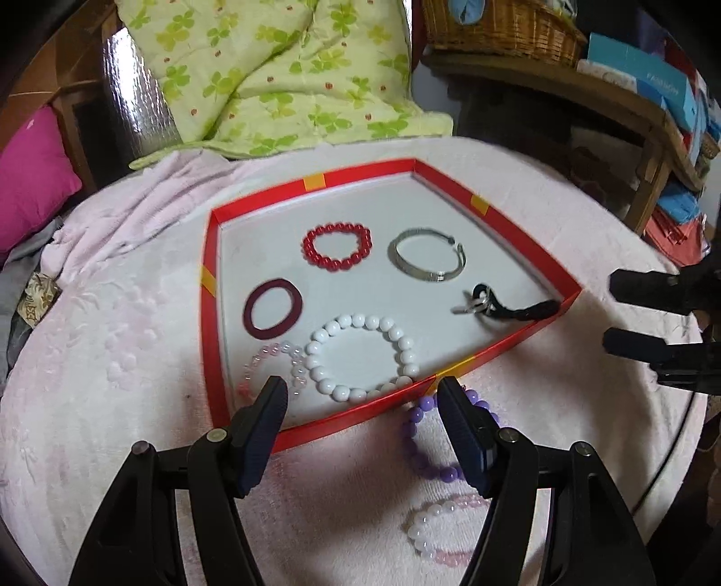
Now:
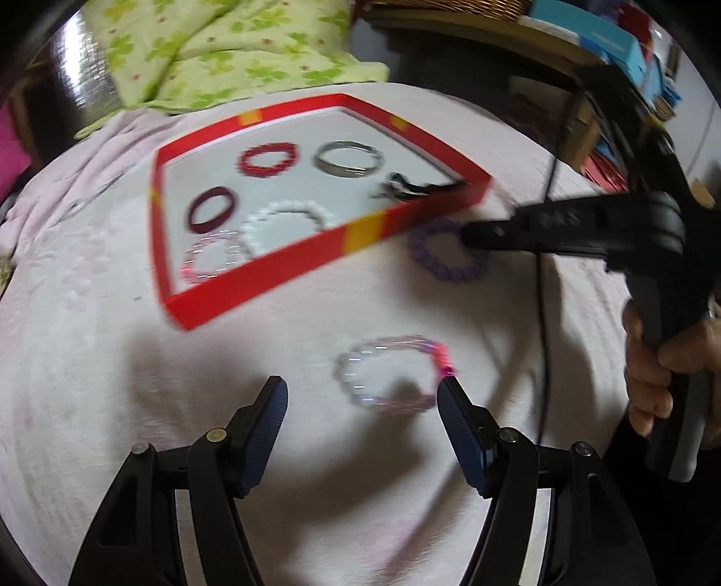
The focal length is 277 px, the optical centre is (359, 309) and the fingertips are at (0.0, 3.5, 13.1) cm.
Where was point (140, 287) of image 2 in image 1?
[190, 383]
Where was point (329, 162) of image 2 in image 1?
[407, 260]
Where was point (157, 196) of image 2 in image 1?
[209, 277]
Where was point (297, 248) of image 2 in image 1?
[379, 403]
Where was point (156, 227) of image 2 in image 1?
[208, 318]
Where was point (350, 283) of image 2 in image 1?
[430, 432]
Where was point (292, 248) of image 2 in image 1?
[374, 403]
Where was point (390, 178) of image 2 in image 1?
[476, 290]
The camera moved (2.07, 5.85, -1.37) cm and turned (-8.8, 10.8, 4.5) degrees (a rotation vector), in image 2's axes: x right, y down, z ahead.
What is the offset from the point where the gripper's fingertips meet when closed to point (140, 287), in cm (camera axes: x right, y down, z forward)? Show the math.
Same point in image 1: (190, 383)
Lens distortion: too large to triangulate
Estimated depth ≈ 16.1 cm
Right of the camera ≈ -16.7 cm
Down from the camera ≈ -1.7 cm
Offset = (right, down, depth) - fingertips = (-16.7, -1.7, 16.1) - (0.0, 3.5, 13.1) = (-16.7, -5.2, 3.0) cm
Between the fingers? no
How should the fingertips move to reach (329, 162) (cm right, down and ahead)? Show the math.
Same point in image 1: (407, 260)
Lens distortion: too large to triangulate
Estimated depth ≈ 22.3 cm
Right of the camera ≈ -2.8 cm
Down from the camera ≈ -13.2 cm
Offset = (right, down, depth) - fingertips = (-2.8, -13.2, 22.3) - (0.0, 3.5, 13.1) = (-2.8, -16.7, 9.2) cm
Between the fingers? no
